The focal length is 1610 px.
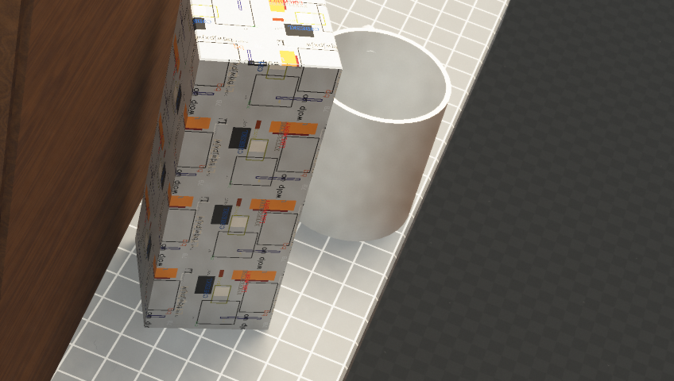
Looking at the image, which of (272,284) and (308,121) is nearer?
(308,121)

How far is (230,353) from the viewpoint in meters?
0.888

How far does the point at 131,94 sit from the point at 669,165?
164.7cm

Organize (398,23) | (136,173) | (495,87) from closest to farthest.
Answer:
(136,173), (398,23), (495,87)

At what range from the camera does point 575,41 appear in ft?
8.263

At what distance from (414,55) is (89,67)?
326 millimetres

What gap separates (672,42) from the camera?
2.576 metres

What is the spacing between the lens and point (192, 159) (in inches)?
31.60

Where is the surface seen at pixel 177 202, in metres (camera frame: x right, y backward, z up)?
(-0.082, -0.823, -0.006)

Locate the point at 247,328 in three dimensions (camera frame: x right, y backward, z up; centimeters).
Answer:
(-5.0, -90.2, -7.7)

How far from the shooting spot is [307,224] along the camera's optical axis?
97.3 cm

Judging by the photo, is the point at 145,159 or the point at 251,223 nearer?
the point at 251,223

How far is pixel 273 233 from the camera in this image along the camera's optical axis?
85.1 cm

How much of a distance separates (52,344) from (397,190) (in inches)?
9.44

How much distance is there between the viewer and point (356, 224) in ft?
3.161

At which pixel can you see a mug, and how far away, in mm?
[373,150], 923 mm

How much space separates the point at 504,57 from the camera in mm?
2447

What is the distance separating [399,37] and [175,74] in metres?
0.193
